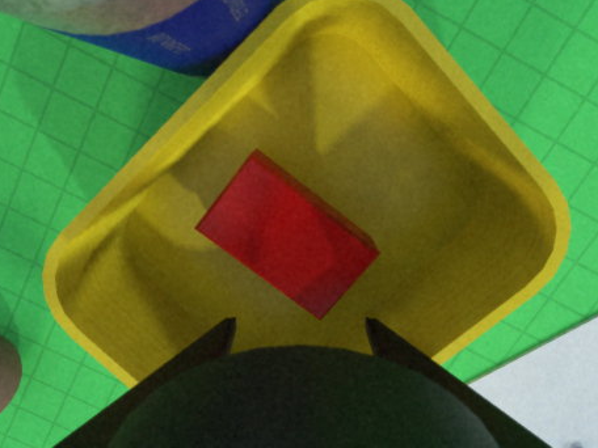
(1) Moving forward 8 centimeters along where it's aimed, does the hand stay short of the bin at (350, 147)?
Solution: no
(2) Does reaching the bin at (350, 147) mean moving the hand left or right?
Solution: Right, no doubt.
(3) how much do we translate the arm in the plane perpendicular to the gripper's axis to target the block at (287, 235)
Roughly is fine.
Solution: About 0 centimeters to the left and 3 centimeters up.
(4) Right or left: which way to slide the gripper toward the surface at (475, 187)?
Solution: right
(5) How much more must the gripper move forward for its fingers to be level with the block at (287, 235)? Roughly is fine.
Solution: The block at (287, 235): 1 centimeter.
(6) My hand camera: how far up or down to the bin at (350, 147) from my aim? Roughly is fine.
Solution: Approximately 6 centimeters up.
